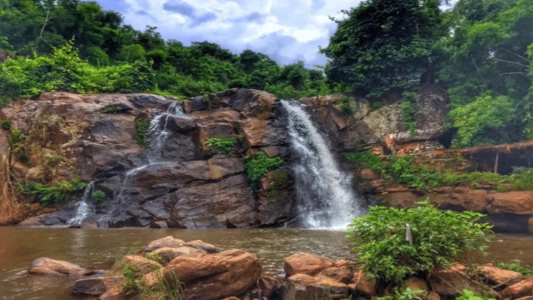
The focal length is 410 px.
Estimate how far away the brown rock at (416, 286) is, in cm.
507.8
